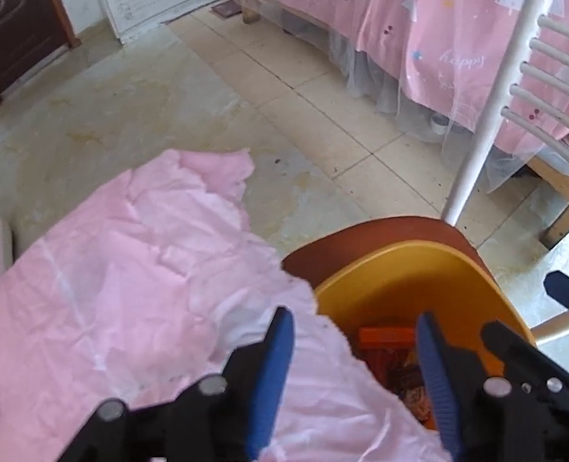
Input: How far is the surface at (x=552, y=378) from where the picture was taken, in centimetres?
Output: It's about 10.4 centimetres away.
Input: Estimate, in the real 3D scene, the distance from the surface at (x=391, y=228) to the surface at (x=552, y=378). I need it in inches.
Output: They're about 19.3 inches apart.
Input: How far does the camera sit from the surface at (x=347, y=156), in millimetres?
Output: The surface at (x=347, y=156) sits about 1236 millimetres away.
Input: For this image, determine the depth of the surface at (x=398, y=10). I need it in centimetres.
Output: That's 95.0 centimetres.
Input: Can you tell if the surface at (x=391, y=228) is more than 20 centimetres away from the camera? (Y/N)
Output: Y
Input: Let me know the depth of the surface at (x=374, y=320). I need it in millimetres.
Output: Roughly 465 millimetres.
